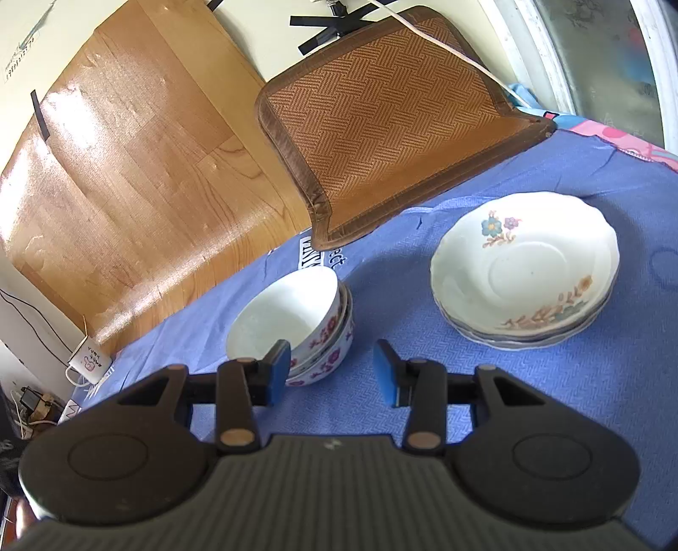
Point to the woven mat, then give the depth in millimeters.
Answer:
[381, 126], 442 millimeters

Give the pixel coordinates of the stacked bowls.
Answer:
(296, 321)

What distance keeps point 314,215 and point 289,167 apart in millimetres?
87

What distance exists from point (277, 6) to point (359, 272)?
17.23 inches

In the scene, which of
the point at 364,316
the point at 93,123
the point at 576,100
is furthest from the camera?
the point at 93,123

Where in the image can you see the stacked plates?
(526, 271)

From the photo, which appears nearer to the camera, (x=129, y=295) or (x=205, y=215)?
(x=205, y=215)

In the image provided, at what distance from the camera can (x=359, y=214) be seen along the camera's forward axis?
0.38m

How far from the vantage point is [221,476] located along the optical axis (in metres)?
0.04

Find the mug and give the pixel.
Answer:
(86, 362)

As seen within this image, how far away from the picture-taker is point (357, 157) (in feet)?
1.53

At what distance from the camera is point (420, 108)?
0.42 meters

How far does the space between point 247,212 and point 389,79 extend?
327mm

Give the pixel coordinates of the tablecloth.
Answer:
(593, 402)

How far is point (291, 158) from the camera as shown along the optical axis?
469 millimetres

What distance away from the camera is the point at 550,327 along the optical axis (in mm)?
113

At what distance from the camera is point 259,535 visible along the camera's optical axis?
3.3cm

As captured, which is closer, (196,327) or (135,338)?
(196,327)

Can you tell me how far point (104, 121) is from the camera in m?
0.41

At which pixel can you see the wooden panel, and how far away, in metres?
(126, 169), 0.471 metres

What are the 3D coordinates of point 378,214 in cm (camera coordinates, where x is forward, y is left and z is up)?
(35.5, -5.5, 6.6)

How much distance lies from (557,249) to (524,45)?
475 mm

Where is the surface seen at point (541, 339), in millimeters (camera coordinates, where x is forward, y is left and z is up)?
(117, -95, -30)
